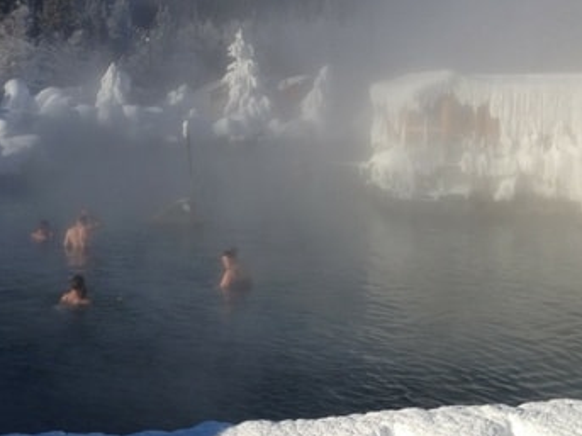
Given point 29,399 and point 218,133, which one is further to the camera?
point 218,133

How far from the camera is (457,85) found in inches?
1122

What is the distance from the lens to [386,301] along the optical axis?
16.0 m

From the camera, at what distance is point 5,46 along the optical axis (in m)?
51.2

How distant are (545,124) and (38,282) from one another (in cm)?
1686

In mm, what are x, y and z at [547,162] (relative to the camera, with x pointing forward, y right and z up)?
(25788, 7698, 1693)

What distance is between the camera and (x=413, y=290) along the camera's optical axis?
16845mm

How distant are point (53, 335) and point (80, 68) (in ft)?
153

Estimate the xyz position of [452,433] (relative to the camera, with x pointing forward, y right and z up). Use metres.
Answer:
(4.90, 0.93, -1.24)

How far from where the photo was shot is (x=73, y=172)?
34439 millimetres

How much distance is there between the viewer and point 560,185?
25535mm

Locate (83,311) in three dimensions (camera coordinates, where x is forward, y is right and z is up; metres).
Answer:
(14.73, -3.72, -1.68)

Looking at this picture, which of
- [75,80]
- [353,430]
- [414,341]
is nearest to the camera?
[353,430]

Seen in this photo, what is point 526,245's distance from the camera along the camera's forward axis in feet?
68.8

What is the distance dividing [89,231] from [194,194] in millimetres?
9203

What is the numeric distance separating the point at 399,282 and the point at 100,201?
13.1 m

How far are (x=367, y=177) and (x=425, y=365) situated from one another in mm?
18856

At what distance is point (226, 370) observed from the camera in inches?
478

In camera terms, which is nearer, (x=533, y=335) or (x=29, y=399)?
(x=29, y=399)

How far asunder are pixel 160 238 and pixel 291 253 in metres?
3.65

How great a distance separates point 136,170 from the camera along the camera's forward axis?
3548cm

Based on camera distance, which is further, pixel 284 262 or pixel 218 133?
pixel 218 133

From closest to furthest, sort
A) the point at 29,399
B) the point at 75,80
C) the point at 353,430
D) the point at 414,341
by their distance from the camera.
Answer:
the point at 353,430 → the point at 29,399 → the point at 414,341 → the point at 75,80
